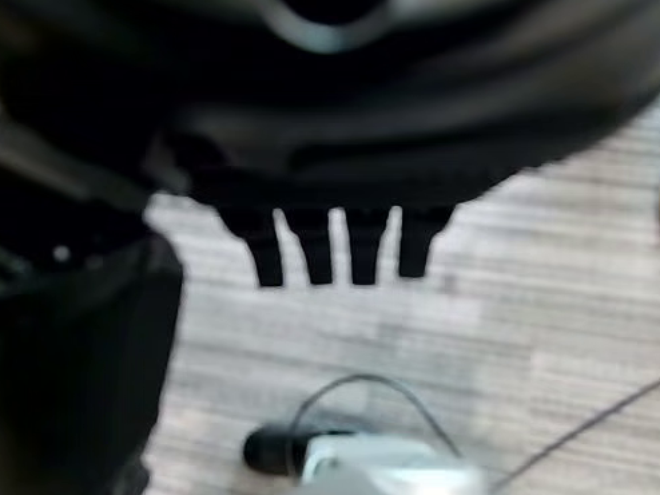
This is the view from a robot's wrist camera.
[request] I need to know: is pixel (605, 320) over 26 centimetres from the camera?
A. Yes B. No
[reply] A.
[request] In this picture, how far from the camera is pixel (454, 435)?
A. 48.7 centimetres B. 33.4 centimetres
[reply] A.
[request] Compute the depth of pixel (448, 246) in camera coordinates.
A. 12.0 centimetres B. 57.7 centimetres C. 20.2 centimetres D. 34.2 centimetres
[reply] B.
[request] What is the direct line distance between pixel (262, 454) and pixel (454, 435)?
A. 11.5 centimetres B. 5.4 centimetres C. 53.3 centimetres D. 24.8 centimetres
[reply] D.
